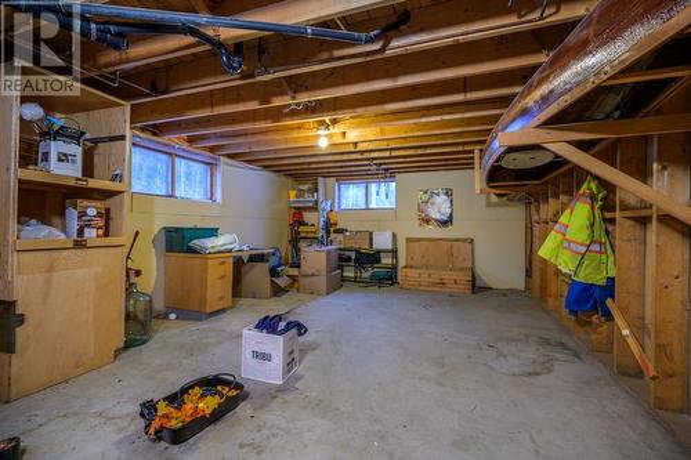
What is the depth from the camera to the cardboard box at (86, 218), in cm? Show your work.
Edge pixels: (64, 218), (108, 218)
Actual span across the line of sight ~ 32.6 cm
Span in pixels = 108 - 64 = 44 px
Focal length ~ 310 px
Distance from the camera = focal length * actual span / span in pixels = 310 * 32.6 / 44 = 229.7 cm
